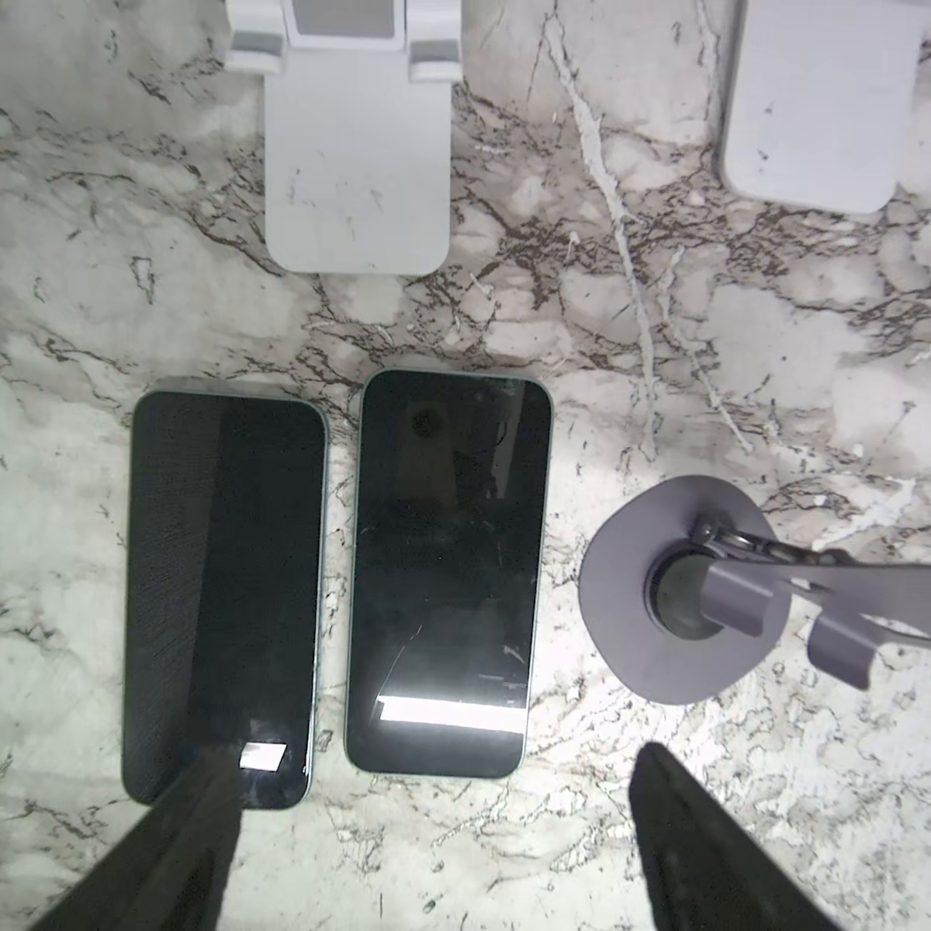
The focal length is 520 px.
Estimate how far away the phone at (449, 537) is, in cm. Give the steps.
Actual size: about 14.7 cm
Endpoints: (435, 774), (459, 373)
Size in pixels = sqrt((459 - 435)^2 + (774 - 373)^2) = 402 px
Distance = focal length * actual size / size in pixels = 520 * 14.7 / 402 = 19.0 cm
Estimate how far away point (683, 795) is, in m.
0.07
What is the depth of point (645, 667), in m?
0.21
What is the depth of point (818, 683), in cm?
21.2
